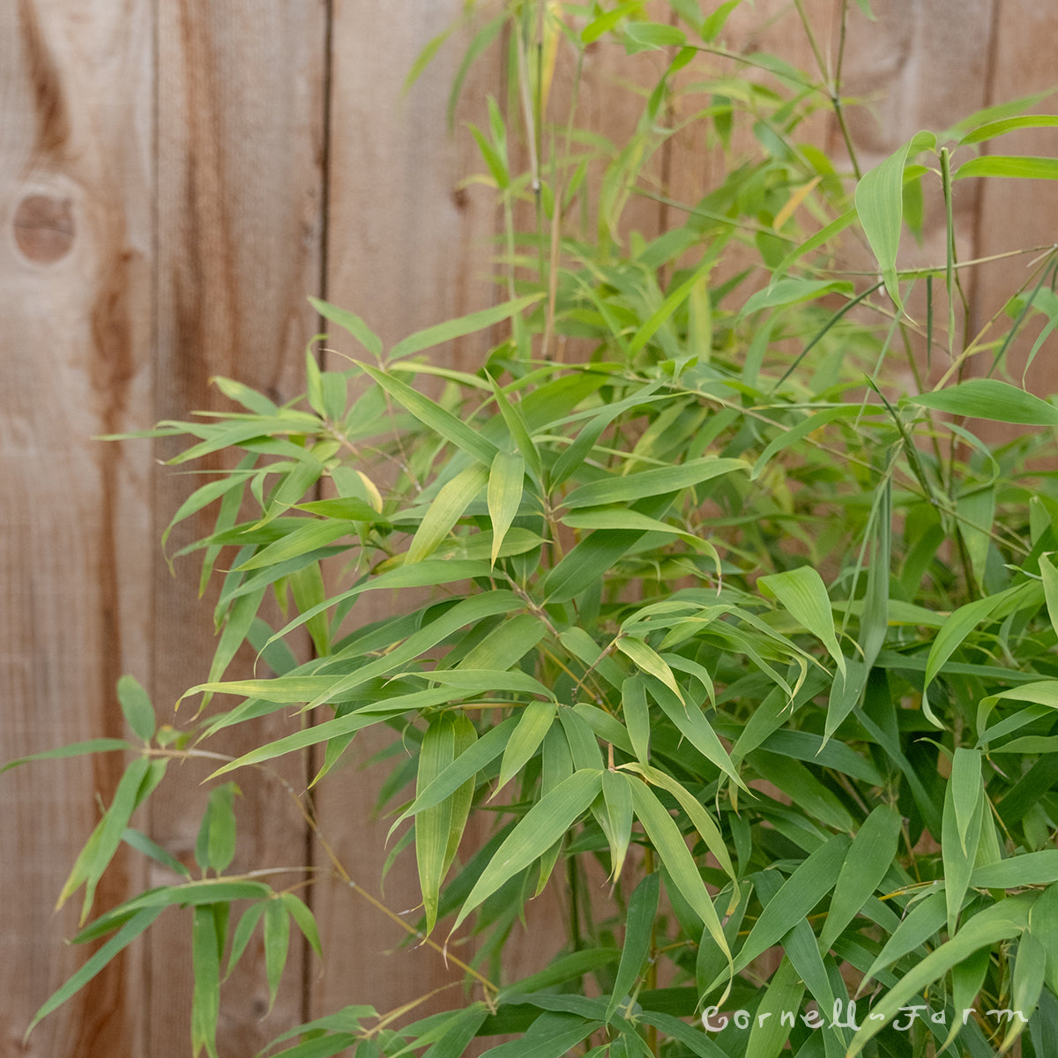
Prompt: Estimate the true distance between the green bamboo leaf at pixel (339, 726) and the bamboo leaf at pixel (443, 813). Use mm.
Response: 48

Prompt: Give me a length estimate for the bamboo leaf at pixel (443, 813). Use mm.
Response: 81

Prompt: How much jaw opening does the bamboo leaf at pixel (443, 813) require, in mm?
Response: 19

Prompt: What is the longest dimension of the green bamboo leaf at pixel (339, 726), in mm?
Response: 93

